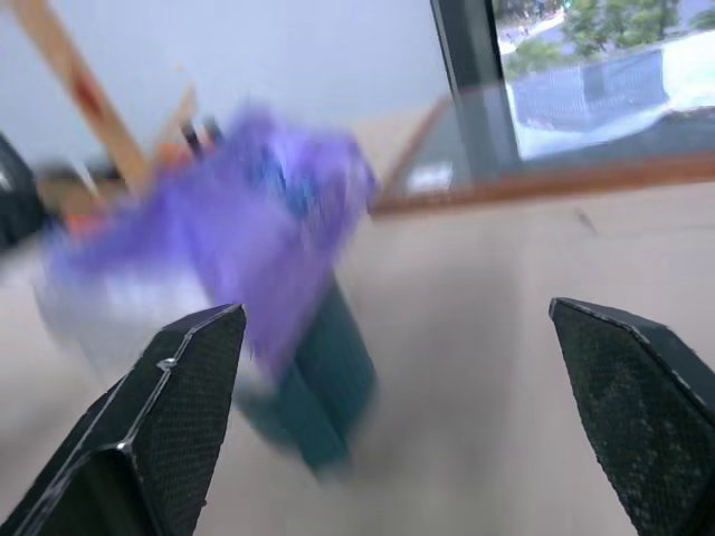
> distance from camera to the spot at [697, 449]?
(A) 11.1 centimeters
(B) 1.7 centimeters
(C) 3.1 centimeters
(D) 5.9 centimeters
D
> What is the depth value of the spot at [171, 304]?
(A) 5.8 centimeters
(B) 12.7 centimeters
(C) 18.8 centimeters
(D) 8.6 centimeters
B
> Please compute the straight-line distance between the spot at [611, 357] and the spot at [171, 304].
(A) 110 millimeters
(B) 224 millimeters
A
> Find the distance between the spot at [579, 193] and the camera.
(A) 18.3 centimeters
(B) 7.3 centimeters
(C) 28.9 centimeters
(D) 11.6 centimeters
C
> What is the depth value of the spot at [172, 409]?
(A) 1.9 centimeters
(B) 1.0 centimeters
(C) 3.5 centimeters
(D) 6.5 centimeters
D
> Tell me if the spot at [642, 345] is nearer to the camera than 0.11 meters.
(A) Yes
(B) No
A
